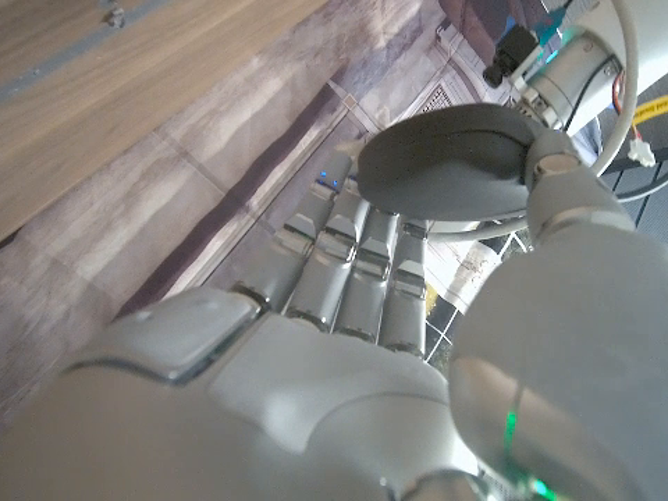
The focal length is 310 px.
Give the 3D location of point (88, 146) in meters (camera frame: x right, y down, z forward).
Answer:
(-0.328, -0.129, 0.476)

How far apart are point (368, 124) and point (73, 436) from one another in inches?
27.81

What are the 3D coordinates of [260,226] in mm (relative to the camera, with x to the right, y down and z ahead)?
(-136, -43, 624)

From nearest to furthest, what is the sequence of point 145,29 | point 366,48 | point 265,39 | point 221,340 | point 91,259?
point 221,340
point 145,29
point 91,259
point 265,39
point 366,48

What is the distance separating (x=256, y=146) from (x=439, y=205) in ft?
1.864

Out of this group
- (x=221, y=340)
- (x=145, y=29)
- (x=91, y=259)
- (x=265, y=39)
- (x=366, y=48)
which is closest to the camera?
(x=221, y=340)

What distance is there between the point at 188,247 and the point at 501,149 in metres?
0.580

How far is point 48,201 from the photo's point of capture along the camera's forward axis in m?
0.514

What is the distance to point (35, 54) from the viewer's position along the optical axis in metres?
0.302

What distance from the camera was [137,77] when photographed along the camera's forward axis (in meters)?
0.429

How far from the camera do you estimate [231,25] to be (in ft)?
1.629

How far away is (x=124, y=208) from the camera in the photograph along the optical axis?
56.3cm

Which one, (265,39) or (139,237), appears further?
(265,39)

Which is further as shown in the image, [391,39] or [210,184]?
[391,39]

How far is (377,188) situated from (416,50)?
793 mm

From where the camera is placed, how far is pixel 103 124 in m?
0.460

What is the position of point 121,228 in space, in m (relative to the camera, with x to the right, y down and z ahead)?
(-0.339, -0.031, 0.559)

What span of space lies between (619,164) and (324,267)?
2.639 metres

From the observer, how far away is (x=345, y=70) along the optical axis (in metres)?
0.693

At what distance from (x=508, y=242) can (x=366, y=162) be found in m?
0.846

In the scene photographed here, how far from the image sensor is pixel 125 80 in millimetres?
418

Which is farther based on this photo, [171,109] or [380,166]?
[171,109]

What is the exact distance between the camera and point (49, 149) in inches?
16.50
